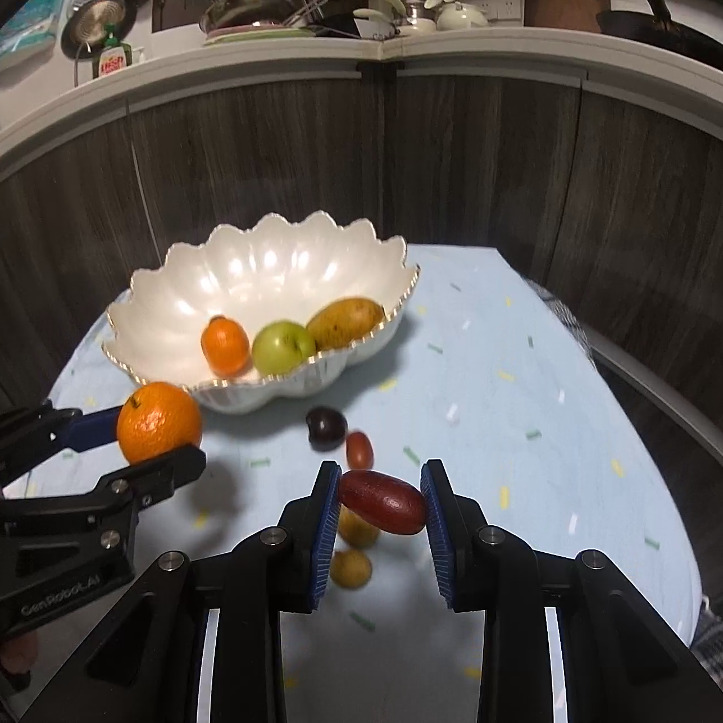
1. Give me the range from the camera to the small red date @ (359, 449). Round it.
Depth: 21 cm.
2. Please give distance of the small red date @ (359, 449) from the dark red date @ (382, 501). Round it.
Roughly 11 cm.
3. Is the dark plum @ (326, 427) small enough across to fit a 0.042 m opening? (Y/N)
Y
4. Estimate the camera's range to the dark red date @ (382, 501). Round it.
10 cm.
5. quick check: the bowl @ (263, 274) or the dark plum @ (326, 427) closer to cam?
The dark plum is nearer.
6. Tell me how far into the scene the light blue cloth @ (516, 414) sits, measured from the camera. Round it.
Around 24 cm.
